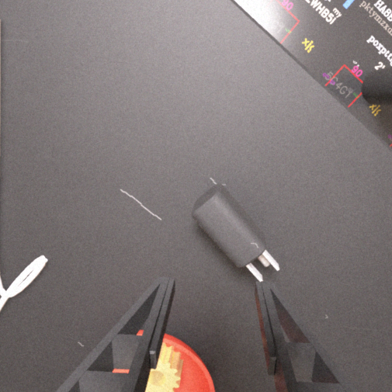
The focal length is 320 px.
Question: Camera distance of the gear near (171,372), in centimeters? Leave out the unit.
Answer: 22.4

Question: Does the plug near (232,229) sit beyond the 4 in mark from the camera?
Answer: Yes

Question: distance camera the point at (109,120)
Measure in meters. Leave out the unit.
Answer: 0.197

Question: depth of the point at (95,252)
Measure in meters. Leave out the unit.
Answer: 0.226

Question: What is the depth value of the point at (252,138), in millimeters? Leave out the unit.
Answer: 190

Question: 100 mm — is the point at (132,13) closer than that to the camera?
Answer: No

